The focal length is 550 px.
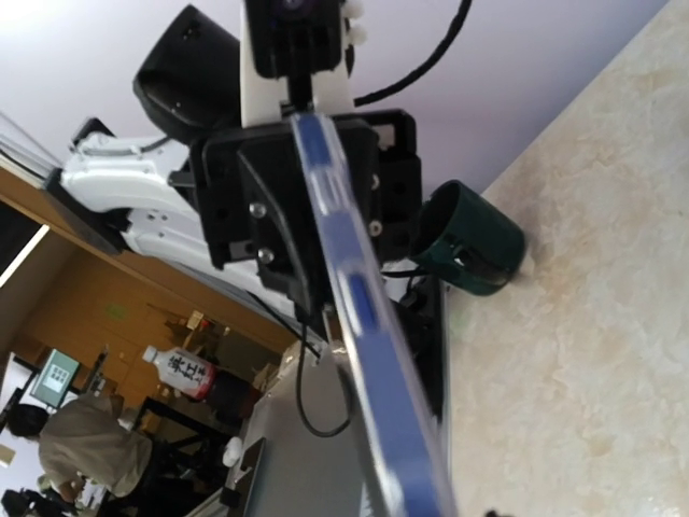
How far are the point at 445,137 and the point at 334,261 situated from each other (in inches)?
22.19

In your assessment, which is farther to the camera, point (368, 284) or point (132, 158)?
point (132, 158)

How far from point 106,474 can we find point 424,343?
265.3 centimetres

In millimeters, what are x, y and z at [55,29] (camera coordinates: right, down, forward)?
(-352, -284, 606)

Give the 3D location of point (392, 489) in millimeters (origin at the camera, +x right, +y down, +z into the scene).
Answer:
(8, 36, 81)

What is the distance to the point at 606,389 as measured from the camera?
33.4cm

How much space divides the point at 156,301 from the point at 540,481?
21.491 ft

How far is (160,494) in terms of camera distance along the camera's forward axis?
290.7 centimetres

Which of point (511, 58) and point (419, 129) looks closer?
point (511, 58)

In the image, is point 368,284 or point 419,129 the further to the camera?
point 419,129

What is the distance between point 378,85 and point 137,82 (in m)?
0.394

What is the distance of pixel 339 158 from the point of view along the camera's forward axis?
0.504ft

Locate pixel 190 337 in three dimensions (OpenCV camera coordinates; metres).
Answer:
(-1.796, 0.947, 6.454)

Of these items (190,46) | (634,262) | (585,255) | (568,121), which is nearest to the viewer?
(190,46)

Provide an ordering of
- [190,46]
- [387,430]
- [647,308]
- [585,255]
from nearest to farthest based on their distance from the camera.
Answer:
[387,430] < [190,46] < [647,308] < [585,255]

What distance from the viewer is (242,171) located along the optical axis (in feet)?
0.703

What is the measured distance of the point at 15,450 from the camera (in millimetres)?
3000

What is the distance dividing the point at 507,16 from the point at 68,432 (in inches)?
114.02

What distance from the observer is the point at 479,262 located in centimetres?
46.6

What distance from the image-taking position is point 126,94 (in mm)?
655

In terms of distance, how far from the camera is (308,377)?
2.778 feet

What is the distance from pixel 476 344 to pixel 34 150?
654 millimetres

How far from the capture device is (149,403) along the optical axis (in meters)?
3.283
